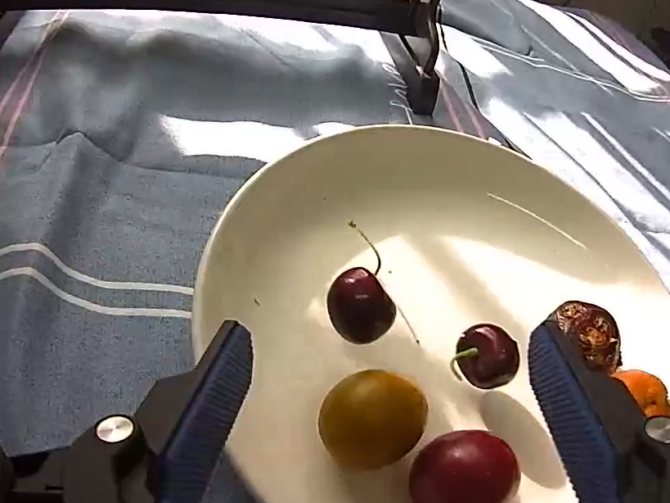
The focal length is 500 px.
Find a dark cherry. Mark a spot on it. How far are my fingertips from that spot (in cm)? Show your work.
Where the fingertips would meet: pixel (388, 335), depth ≈ 13.1 cm
Dark cherry: pixel (483, 351), depth ≈ 20.2 cm
Ahead = object depth - fingertip depth = 20.2 - 13.1 = 7.1 cm
Right of the fingertips ≈ 4.0 cm
Down from the fingertips ≈ 2.7 cm
Distance = sqrt(ahead^2 + right^2 + down^2) = sqrt(7.1^2 + 4.0^2 + 2.7^2) = 8.6 cm
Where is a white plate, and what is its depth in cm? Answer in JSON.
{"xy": [478, 237], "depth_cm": 29.1}
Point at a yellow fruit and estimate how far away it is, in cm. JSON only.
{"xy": [375, 414], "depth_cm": 16.5}
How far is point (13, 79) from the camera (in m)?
0.264
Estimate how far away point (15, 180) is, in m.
0.213
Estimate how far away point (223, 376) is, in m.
0.099
